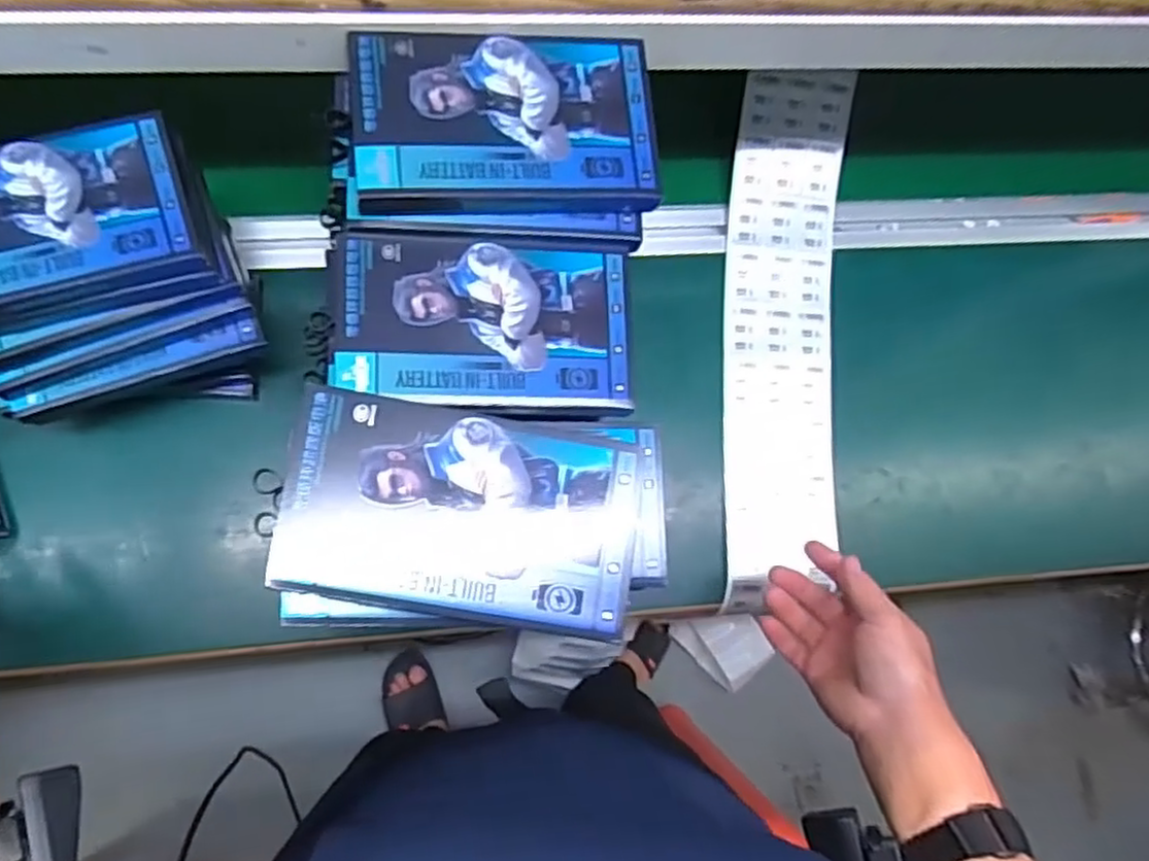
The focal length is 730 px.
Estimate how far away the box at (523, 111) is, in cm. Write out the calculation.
Endpoints: (351, 121), (653, 122)
Physical size ≈ 16.2 cm
Apparent size = √((653 − 351)² + (122 − 121)²) = 302 px
Distance = focal length × physical size / apparent size = 730 × 16.2 / 302 = 39.2 cm
